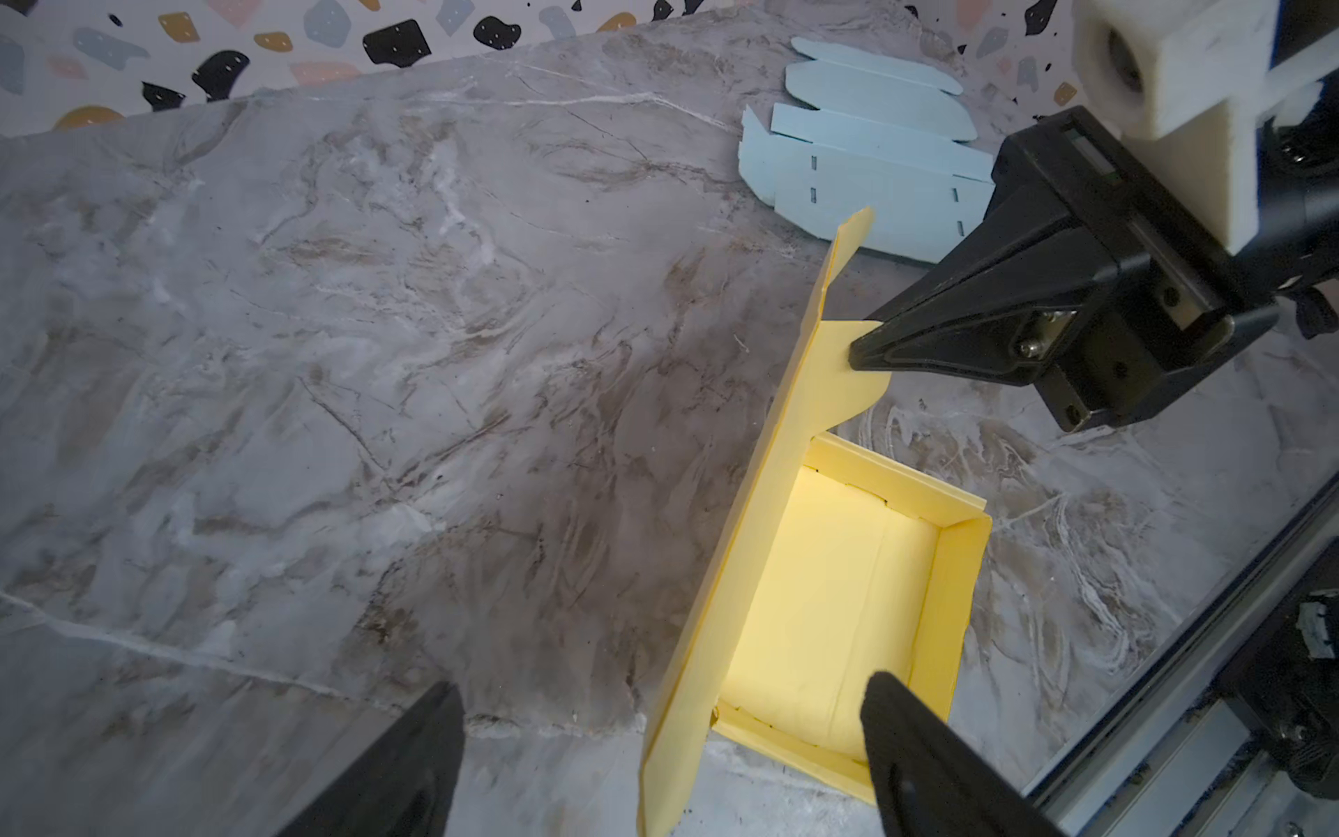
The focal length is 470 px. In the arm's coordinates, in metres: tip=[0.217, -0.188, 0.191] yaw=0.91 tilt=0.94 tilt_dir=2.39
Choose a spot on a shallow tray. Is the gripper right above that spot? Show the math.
Shallow tray: at (818, 593)
Spot straight below the gripper: (615, 704)
Offset right in the picture ~ 0.121 m
Offset up in the picture ~ 0.054 m
Picture right, in the arm's axes = (cos(yaw), sin(yaw)) = (cos(0.91), sin(0.91)) = (0.614, 0.790)
Picture up, in the arm's axes = (-sin(yaw), cos(yaw)) = (-0.790, 0.614)
Move = offset right * picture right + offset up * picture up = 0.121 * (0.614, 0.790) + 0.054 * (-0.790, 0.614) = (0.032, 0.129) m
Goal = tip + move = (0.217, -0.188) + (0.032, 0.129) = (0.249, -0.059) m
Length of the move = sqrt(0.032**2 + 0.129**2) = 0.133 m
Lined up (within 0.02 m)? 0.133 >= 0.02, so no
